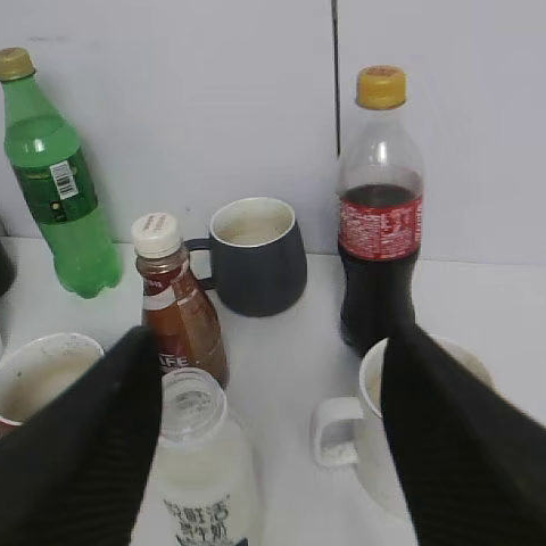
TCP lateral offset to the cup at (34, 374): Left 16.6 centimetres.
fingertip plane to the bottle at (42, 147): 35.6 centimetres.
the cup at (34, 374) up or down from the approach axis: Down.
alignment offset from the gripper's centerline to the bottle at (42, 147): Left 18.1 centimetres, down 3.8 centimetres.
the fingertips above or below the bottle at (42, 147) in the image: Below.
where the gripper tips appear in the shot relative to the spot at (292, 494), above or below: Above.
